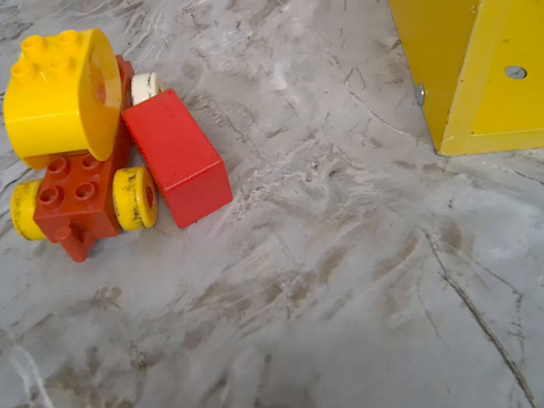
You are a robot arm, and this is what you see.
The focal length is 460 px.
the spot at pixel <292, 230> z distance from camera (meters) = 0.21
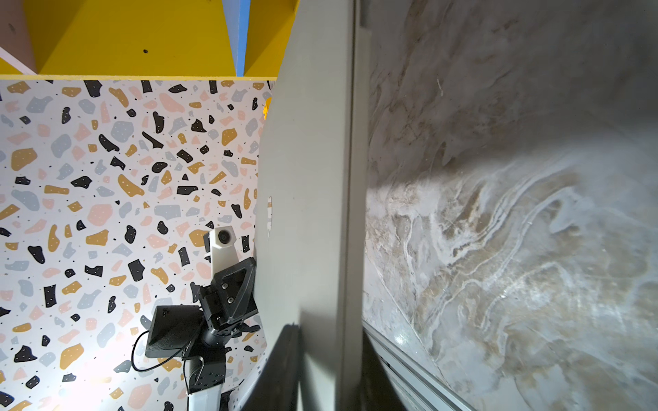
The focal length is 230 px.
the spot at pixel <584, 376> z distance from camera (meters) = 0.15
